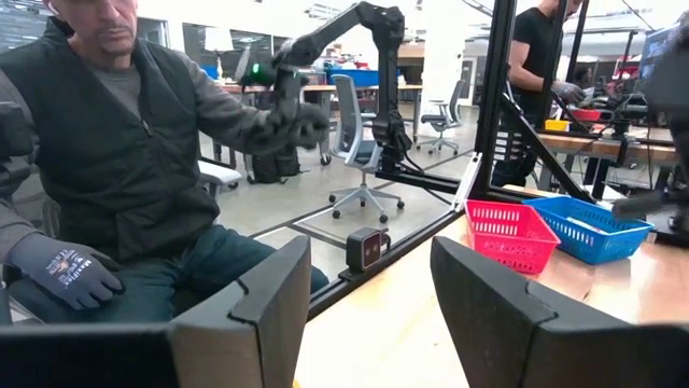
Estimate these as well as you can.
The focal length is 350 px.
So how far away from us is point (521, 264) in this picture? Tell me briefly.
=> Roughly 0.489 meters.
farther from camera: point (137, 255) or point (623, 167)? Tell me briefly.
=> The farther one is point (623, 167).
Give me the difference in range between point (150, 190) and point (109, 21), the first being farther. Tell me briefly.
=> Looks like 0.173 meters.
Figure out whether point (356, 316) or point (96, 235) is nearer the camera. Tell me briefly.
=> Looks like point (356, 316).
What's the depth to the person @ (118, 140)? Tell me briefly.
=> I'd estimate 0.708 meters.
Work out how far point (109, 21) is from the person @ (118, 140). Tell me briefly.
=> roughly 0.226 meters
